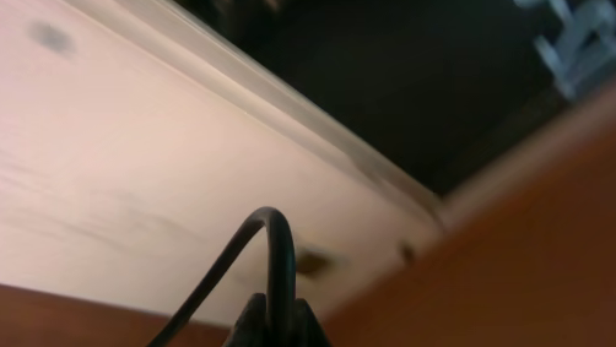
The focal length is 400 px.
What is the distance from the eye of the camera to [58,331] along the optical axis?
18.54 inches

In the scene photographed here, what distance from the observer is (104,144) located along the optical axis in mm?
360

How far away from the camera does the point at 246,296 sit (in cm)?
61.7

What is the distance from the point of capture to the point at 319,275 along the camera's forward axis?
2.054 feet

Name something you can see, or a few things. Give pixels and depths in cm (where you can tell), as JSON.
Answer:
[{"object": "pale wall", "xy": [77, 167], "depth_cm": 37.0}, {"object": "black cable", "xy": [276, 245]}]

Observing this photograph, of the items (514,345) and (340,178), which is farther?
(514,345)

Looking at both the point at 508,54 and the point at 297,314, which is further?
the point at 508,54

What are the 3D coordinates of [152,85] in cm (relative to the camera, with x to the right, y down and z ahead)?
(-13.4, -7.6, 33.5)

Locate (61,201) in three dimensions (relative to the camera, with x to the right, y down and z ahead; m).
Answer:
(-0.253, 0.029, 0.392)

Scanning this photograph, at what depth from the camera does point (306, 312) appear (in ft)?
0.277

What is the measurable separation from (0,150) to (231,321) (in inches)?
17.79

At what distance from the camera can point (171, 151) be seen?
1.274 ft

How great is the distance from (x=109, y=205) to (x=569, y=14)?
0.563 meters

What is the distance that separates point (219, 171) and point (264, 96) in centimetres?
9.4

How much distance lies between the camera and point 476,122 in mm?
578

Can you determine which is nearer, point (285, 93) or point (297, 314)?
point (297, 314)

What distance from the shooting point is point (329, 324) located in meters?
0.732

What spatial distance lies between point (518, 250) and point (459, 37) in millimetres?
313
